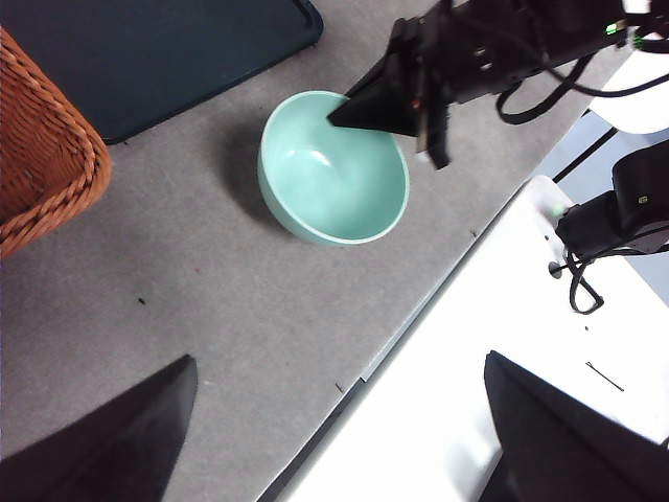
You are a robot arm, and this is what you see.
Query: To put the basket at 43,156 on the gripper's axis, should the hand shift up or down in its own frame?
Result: up
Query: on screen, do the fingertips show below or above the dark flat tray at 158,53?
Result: below
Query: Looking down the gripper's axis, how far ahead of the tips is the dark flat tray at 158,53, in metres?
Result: 0.32 m
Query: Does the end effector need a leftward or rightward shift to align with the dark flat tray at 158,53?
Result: left
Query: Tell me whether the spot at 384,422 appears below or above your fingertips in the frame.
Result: below
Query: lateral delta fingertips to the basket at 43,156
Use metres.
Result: left: 0.19 m
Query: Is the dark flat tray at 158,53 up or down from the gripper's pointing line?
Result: up
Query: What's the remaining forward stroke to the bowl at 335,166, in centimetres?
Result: 31 cm
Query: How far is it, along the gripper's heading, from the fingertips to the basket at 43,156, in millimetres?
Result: 199 mm
